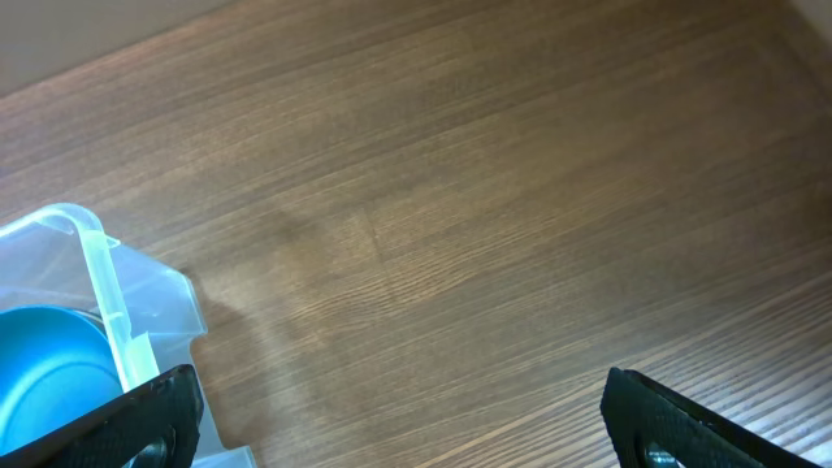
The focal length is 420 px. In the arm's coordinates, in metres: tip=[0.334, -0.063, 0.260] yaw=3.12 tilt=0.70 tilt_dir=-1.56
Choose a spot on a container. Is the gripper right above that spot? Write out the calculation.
Container: at (70, 268)
Spot straight below the gripper: (422, 360)
Offset right in the image ≈ -0.260 m
Offset up in the image ≈ 0.064 m
Image right, in the arm's axes = (cos(yaw), sin(yaw)) = (cos(3.12), sin(3.12)) = (-1.000, 0.022)
Image up, in the arm's axes = (-sin(yaw), cos(yaw)) = (-0.022, -1.000)
Move = offset right · image right + offset up · image up = -0.260 · (-1.000, 0.022) + 0.064 · (-0.022, -1.000) = (0.259, -0.070) m
Target = tip + move = (0.334, -0.063) + (0.259, -0.070) = (0.593, -0.133) m
Length of the move = √(0.259² + (-0.070)²) = 0.268 m
Lined up (within 0.02 m)? 0.268 ≥ 0.02, so no
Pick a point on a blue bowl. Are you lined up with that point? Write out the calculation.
Blue bowl: at (59, 377)
Spot straight below the gripper: (422, 360)
Offset right in the image ≈ -0.296 m
Offset up in the image ≈ -0.016 m
Image right, in the arm's axes = (cos(yaw), sin(yaw)) = (cos(3.12), sin(3.12)) = (-1.000, 0.022)
Image up, in the arm's axes = (-sin(yaw), cos(yaw)) = (-0.022, -1.000)
Move = offset right · image right + offset up · image up = -0.296 · (-1.000, 0.022) + (-0.016) · (-0.022, -1.000) = (0.296, 0.009) m
Target = tip + move = (0.334, -0.063) + (0.296, 0.009) = (0.630, -0.054) m
Length of the move = √(0.296² + 0.009²) = 0.296 m
Lined up (within 0.02 m)? 0.296 ≥ 0.02, so no
